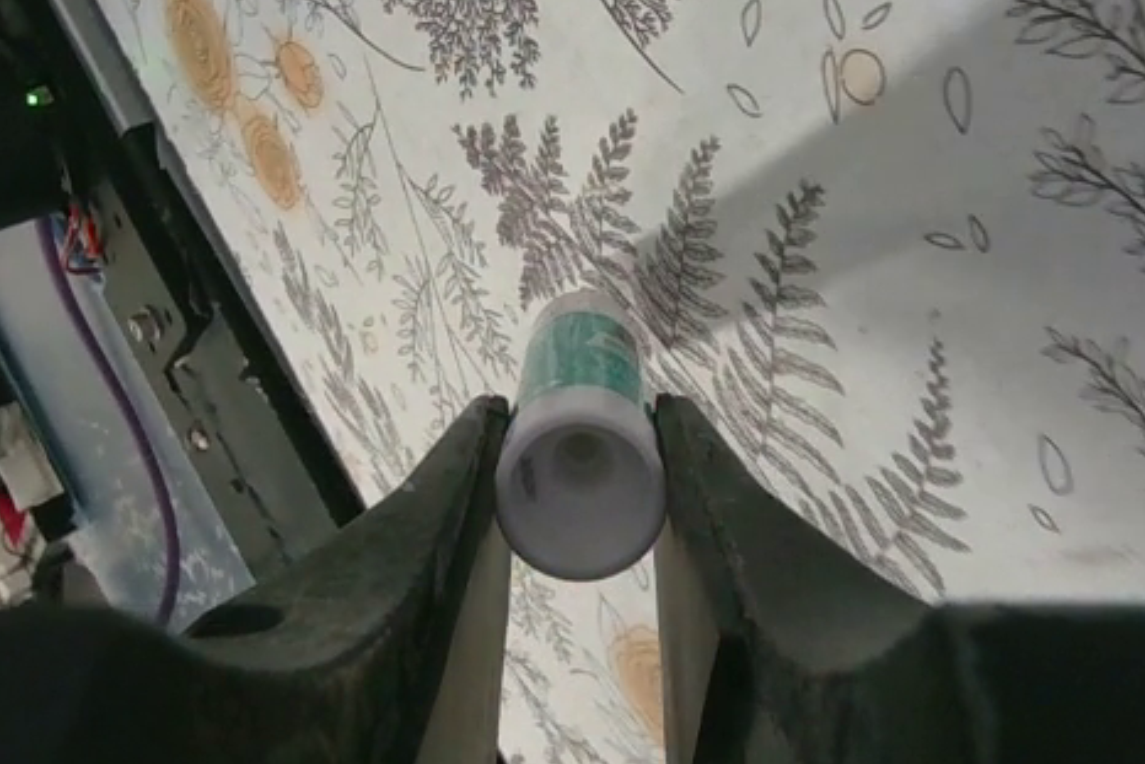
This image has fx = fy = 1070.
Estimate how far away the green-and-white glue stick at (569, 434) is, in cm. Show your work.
Physical size ~ 1.6 cm
Edge pixels: (507, 434), (654, 434)
Size in the image = 654 - 507 = 147 px
Distance from the camera = focal length * physical size / size in the image = 1070 * 1.6 / 147 = 11.6 cm
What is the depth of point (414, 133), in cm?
23.2
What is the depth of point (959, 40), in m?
0.13
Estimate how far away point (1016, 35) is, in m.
0.12
